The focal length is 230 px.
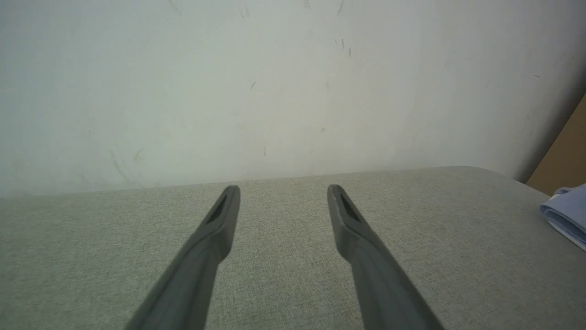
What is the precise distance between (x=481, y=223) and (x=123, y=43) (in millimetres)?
548

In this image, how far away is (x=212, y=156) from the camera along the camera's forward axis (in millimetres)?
445

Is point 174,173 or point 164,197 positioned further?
point 174,173

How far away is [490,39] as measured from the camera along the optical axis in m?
0.512

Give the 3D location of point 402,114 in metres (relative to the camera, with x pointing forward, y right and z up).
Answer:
(0.537, 0.267, 0.107)

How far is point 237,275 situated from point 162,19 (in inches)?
14.08

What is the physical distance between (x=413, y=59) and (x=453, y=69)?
0.429 ft

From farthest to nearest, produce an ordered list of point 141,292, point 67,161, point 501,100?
1. point 501,100
2. point 67,161
3. point 141,292

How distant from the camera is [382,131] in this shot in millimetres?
543

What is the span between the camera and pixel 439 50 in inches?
19.07

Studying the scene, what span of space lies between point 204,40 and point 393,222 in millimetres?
376

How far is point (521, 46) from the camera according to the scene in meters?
0.552

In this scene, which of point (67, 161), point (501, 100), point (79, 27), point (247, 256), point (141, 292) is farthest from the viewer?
point (501, 100)

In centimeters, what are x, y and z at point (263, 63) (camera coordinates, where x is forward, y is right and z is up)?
(39.0, -4.8, 16.6)

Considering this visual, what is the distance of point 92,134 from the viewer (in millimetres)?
364

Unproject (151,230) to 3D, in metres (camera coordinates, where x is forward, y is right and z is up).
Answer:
(0.239, -0.150, -0.077)

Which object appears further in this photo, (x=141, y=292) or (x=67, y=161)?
(x=67, y=161)

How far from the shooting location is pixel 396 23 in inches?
16.77

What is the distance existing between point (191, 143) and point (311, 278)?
33.3 cm

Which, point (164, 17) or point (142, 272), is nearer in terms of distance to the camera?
point (142, 272)

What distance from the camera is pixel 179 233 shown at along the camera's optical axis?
237 mm

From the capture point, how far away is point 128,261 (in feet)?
0.654

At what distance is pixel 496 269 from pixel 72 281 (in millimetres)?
386
